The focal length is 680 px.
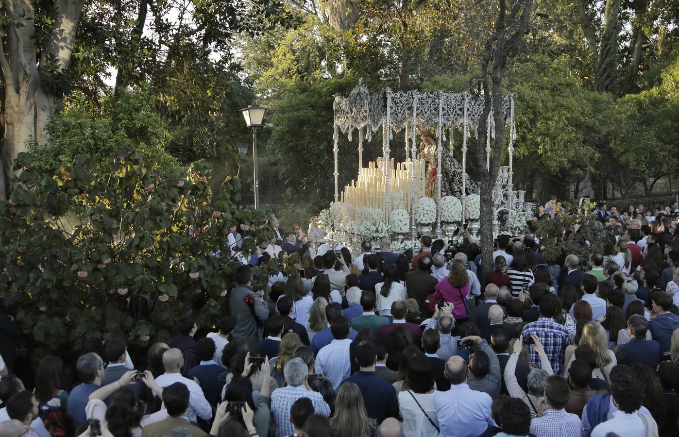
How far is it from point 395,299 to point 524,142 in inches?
811

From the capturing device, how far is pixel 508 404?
407 cm

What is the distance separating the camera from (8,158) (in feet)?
39.2

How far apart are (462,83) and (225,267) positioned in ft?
61.9

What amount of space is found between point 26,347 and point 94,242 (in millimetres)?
1451

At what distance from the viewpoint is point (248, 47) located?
36.3 meters

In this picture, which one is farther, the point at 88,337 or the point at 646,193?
the point at 646,193

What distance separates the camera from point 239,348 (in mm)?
5180

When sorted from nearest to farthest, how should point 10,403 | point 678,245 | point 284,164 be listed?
point 10,403 < point 678,245 < point 284,164

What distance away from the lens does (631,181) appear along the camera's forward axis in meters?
37.0

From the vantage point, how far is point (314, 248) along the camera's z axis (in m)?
15.0

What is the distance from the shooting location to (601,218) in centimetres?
1792

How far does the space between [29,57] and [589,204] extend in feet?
35.6

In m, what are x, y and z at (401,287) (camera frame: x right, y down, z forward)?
(0.70, 0.78, 7.69)

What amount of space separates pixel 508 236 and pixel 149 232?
608cm

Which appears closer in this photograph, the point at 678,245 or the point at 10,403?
the point at 10,403

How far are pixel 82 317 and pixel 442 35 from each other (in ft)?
47.2

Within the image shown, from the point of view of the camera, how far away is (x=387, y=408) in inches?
193

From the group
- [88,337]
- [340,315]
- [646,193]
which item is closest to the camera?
[340,315]

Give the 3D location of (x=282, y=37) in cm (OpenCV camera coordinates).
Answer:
(-288, -912, 3441)

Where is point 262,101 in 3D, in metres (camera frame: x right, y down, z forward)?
(-3.70, -5.57, 32.56)

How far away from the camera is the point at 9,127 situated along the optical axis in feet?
39.1

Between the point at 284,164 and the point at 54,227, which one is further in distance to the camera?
the point at 284,164
